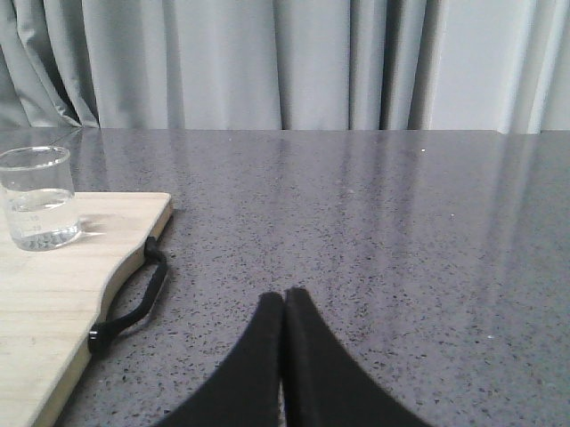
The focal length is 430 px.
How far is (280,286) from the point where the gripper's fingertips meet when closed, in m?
0.181

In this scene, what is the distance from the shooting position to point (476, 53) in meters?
0.676

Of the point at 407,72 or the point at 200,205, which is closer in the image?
the point at 200,205

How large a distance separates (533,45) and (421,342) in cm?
59.7

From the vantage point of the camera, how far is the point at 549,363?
0.234m

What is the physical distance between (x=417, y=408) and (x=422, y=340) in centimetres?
4.9

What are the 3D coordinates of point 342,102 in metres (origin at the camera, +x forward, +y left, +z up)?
(0.704, -0.088, 0.163)

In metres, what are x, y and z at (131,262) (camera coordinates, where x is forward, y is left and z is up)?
(0.298, 0.107, -0.040)

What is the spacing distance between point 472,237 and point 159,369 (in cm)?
26.8

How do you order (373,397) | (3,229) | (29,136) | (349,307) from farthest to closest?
(29,136) > (3,229) > (349,307) > (373,397)

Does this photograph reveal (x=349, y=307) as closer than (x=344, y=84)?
Yes

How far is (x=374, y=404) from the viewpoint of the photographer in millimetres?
67

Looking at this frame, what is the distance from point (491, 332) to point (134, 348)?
8.01 inches

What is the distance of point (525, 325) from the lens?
0.263 m

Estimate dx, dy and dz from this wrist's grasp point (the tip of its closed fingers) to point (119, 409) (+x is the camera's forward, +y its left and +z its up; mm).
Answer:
(85, 78, -63)

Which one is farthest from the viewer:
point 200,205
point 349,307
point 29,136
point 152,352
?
point 29,136

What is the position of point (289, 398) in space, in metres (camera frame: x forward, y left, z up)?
(0.094, 0.000, -0.042)

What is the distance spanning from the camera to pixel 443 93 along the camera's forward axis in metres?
0.703

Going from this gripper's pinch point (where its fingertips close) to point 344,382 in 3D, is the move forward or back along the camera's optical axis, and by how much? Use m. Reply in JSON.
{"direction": "back", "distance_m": 0.044}

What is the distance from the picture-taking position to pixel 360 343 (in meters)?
0.246

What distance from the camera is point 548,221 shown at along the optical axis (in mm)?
396

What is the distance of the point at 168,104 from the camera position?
0.716m

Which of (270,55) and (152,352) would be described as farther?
(270,55)

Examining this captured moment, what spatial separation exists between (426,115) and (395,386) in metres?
0.586

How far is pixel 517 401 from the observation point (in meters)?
0.211

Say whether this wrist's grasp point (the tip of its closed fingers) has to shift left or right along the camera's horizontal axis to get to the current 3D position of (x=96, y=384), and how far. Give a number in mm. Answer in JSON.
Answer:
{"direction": "left", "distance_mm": 95}

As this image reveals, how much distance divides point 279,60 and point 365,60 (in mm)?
136
